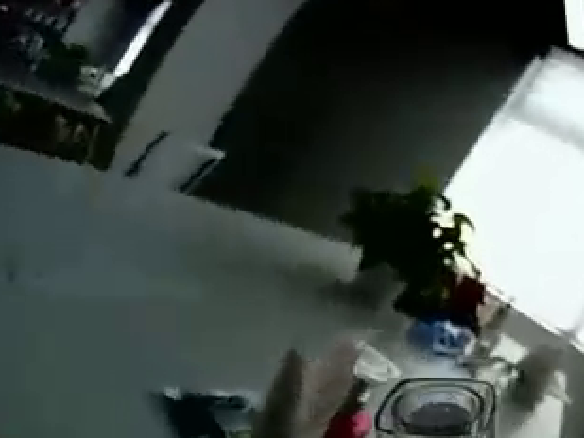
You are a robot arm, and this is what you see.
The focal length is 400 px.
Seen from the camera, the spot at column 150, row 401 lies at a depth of 12.9 in.
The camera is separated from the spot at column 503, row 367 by 36.0 in.
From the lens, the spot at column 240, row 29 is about 100.0 in away.
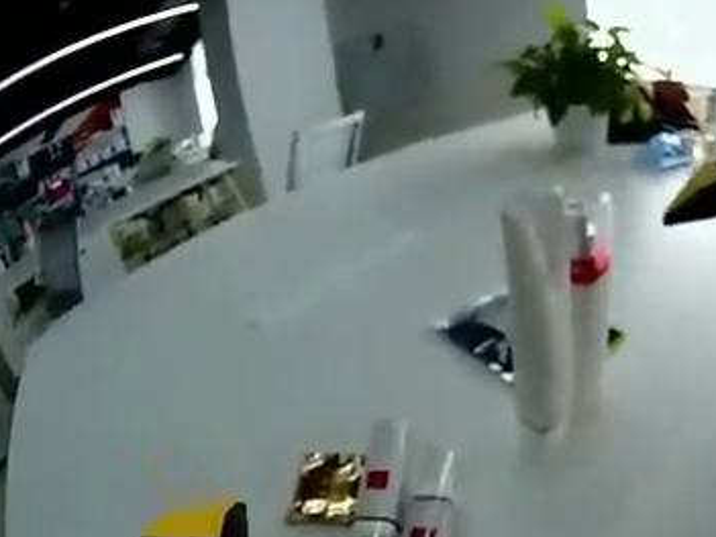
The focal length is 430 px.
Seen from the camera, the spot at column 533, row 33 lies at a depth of 83.1 in.
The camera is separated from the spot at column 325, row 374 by 16.4 in.
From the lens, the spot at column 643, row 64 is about 31.7 in away.
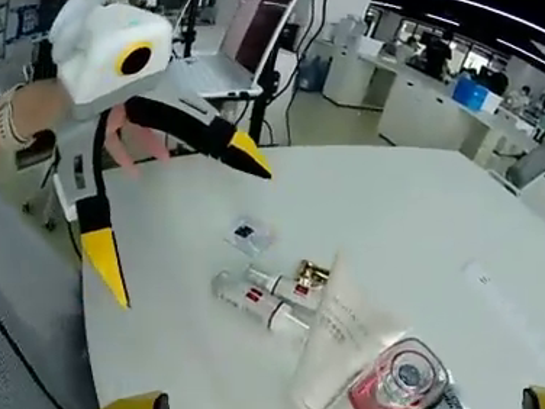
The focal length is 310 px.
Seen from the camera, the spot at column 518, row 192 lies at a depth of 55.6 in.
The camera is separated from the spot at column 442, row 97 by 91.6 in.
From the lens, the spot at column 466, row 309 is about 14.7 in away.
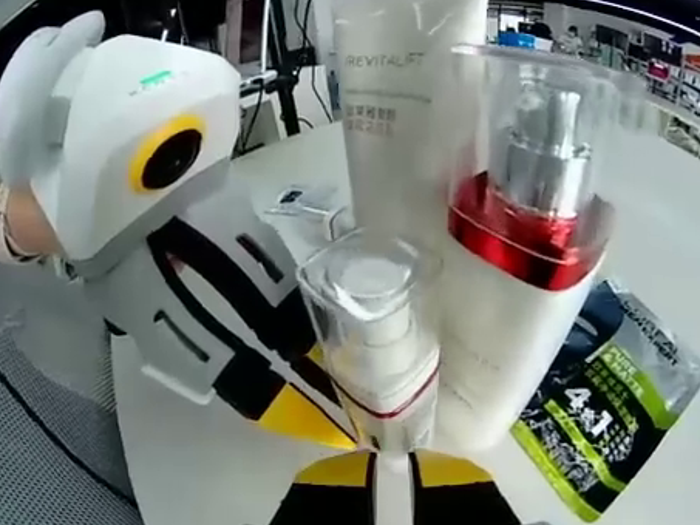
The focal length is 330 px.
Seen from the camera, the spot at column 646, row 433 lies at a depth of 4.2 in.
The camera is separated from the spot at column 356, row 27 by 3.3 in.
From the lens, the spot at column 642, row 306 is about 6.9 in away.
